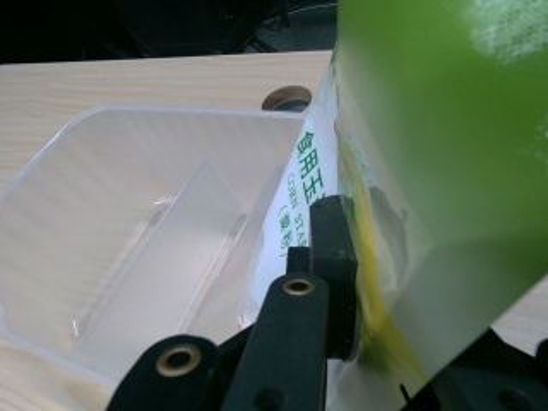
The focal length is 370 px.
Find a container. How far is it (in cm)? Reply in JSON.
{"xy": [115, 235], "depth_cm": 28.6}
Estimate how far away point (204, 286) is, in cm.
24.9
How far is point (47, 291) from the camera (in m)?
0.238
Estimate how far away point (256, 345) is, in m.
0.059
